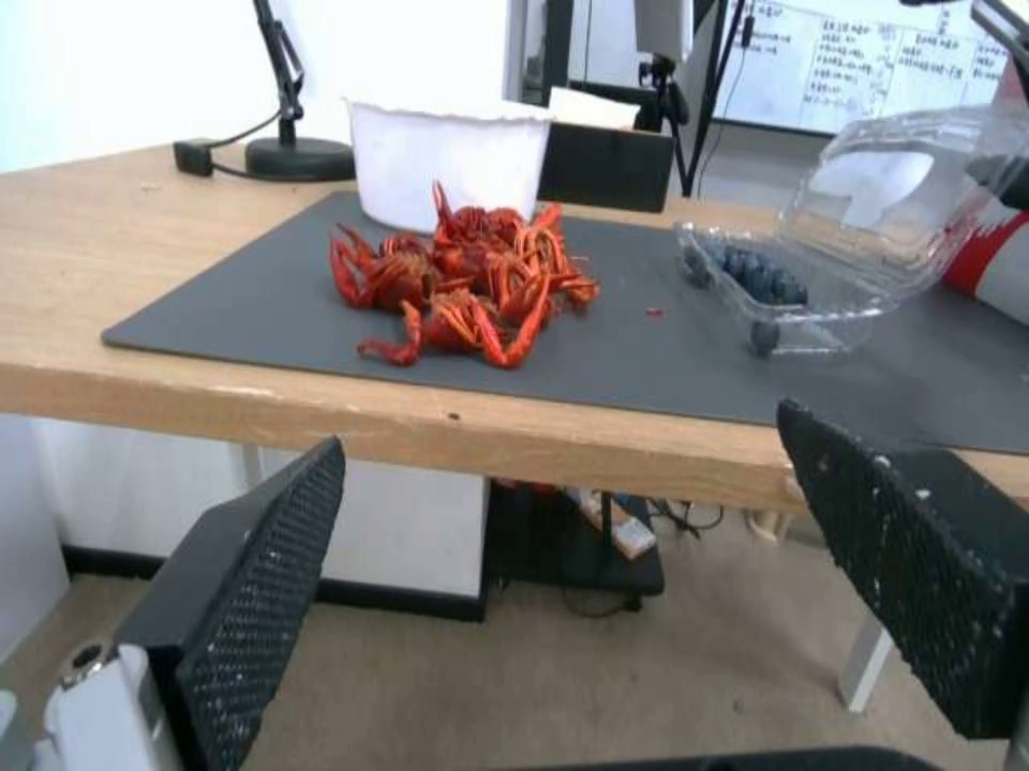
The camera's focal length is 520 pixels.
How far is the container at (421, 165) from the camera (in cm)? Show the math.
True size ≈ 18.5 cm
Opposite edges: (356, 165), (541, 165)
Apparent size = 541 - 356 = 185 px
Depth = focal length * true size / apparent size = 520 * 18.5 / 185 = 52.0 cm
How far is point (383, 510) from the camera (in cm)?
111.6
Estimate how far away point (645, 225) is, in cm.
64.8
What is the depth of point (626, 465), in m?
0.26
